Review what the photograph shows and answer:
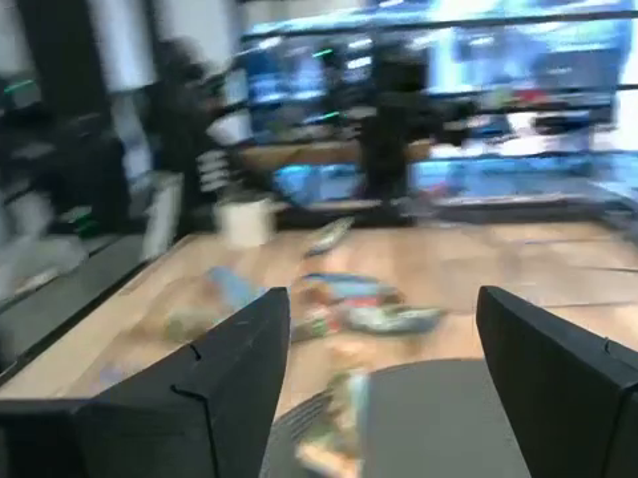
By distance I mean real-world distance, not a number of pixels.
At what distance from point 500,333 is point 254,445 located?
0.055 meters

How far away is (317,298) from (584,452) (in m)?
0.462

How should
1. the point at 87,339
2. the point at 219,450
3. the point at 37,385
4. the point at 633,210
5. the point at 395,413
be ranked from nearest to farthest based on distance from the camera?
the point at 219,450
the point at 395,413
the point at 37,385
the point at 87,339
the point at 633,210

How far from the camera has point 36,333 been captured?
49.9 cm

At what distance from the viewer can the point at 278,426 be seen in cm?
33.0

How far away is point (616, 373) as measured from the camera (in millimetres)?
60

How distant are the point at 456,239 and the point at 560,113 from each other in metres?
3.844

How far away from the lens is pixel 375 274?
0.580 m

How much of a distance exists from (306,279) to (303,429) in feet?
0.873

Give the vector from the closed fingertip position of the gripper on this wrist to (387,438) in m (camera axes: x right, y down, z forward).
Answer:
(0.030, 0.125, 0.200)

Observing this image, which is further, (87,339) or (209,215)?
(209,215)

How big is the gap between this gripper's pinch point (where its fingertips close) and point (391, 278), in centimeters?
46.2

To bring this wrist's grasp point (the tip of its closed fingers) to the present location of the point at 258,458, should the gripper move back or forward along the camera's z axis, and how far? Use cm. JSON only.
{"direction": "back", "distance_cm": 2.5}

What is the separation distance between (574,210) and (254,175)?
0.566 metres

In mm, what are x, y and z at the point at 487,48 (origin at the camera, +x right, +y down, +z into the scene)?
(1524, -1730, 3805)

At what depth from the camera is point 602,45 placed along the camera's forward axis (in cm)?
348.7

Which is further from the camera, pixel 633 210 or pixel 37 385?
pixel 633 210

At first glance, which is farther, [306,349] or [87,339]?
[87,339]

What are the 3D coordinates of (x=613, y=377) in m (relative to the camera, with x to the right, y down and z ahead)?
(0.042, 0.020, 0.059)

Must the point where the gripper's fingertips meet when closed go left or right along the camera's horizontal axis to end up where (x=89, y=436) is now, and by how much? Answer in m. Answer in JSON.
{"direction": "left", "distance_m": 0.038}

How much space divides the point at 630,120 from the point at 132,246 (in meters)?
4.311

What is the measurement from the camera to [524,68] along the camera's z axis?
3756 mm

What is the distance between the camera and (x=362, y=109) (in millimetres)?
554

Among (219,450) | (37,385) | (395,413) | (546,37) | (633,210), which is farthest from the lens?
(546,37)

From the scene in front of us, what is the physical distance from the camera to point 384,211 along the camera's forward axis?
0.759 meters

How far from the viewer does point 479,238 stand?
675 millimetres

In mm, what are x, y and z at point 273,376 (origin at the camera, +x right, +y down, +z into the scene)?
(-9, 28, 90)
